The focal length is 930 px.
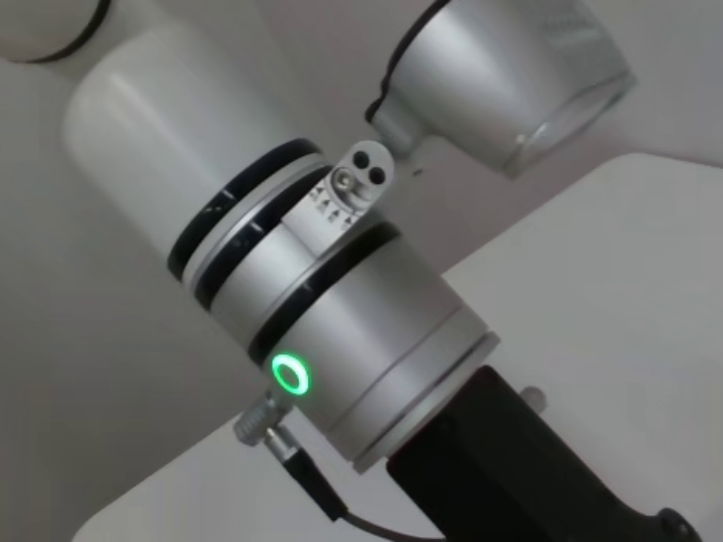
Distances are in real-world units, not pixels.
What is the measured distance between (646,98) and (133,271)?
59.3cm

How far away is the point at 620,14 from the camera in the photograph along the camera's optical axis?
68.1cm

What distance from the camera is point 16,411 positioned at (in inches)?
43.34

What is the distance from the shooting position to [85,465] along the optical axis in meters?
1.161

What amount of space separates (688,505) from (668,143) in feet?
1.142

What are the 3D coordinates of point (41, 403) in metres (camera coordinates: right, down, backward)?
(-0.375, 0.155, -1.106)

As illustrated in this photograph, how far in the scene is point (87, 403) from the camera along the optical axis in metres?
1.120

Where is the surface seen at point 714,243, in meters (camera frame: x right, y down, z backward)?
(0.244, -0.019, -0.652)

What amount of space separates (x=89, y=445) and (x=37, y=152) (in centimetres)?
38.1

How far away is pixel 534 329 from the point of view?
2.206 feet

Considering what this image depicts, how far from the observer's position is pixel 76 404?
1.118 metres

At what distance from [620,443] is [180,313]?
0.658m

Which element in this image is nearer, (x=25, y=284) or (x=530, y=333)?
(x=530, y=333)

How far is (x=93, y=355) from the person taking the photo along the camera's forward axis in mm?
1092

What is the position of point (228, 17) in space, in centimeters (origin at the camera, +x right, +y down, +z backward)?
(-15.8, -30.1, -111.3)

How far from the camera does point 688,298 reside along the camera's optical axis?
2.021ft

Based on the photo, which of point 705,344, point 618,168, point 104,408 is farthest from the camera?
point 104,408

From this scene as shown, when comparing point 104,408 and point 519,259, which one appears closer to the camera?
point 519,259

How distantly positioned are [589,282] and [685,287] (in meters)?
0.077

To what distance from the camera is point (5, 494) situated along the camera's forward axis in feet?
3.767

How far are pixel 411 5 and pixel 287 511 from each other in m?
0.510

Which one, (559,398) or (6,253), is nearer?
(559,398)

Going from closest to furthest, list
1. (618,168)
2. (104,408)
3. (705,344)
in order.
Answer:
(705,344)
(618,168)
(104,408)
